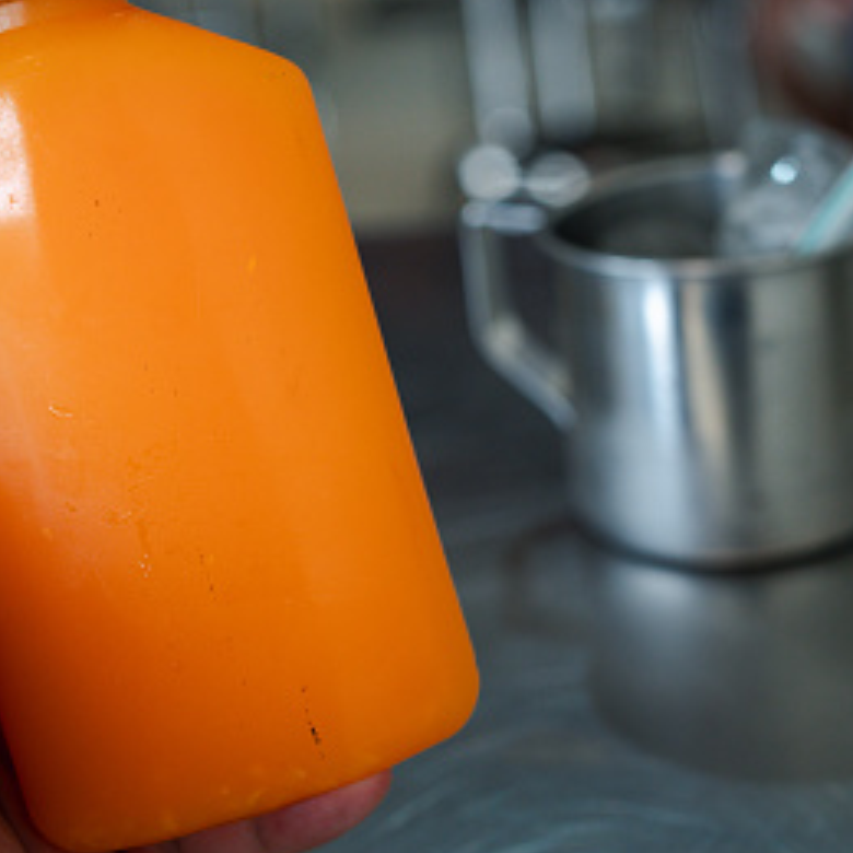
What is the Euclidean distance between the bottle neck @ (x=34, y=1) and the pitcher handle @ (x=503, y=310)?
20 centimetres
What's the z-distance of the stainless steel pitcher from the camera?
52 centimetres
Work out how far the orange plastic bottle is from the camera's viewpoint.
41 centimetres
